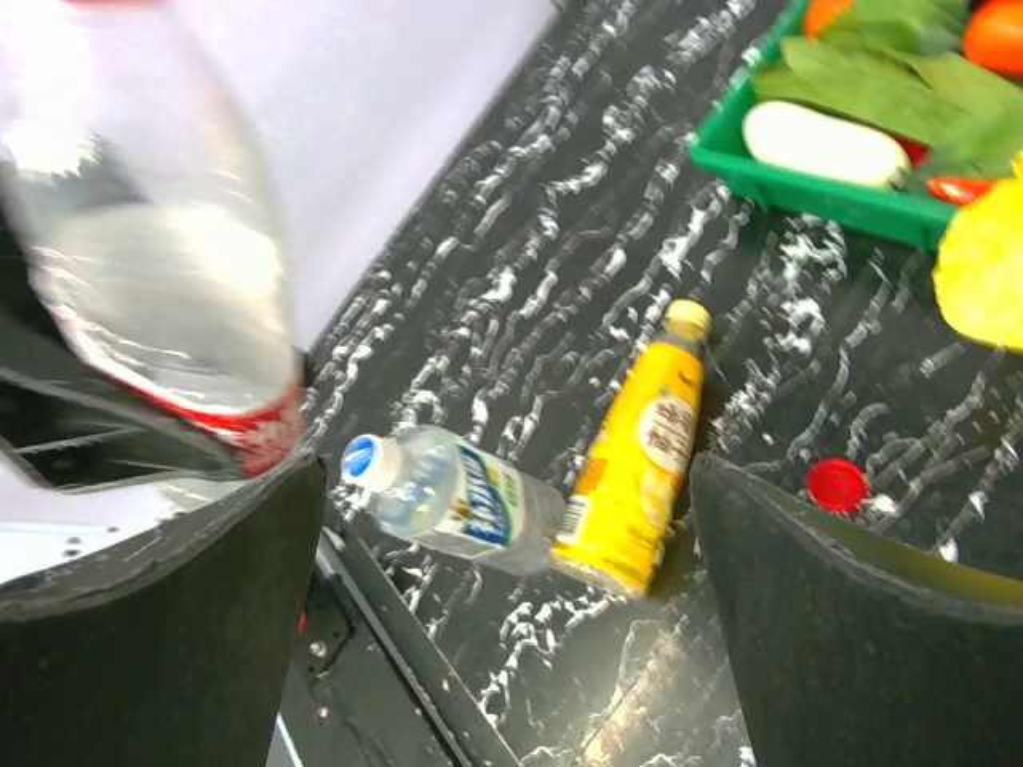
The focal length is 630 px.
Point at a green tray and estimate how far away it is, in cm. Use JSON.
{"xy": [907, 219], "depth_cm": 39.9}
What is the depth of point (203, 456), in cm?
21.8
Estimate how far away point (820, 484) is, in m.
0.40
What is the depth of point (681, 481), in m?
0.43
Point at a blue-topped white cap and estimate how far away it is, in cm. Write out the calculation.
Location: (371, 462)
Edge pixels: (363, 486), (379, 438)
Apparent size = √((379 - 363)² + (486 - 438)²) = 51 px
Actual size ≈ 2.9 cm
Depth = focal length · actual size / apparent size = 630 · 2.9 / 51 = 35.8 cm
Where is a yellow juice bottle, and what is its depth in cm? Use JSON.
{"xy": [616, 523], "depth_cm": 40.3}
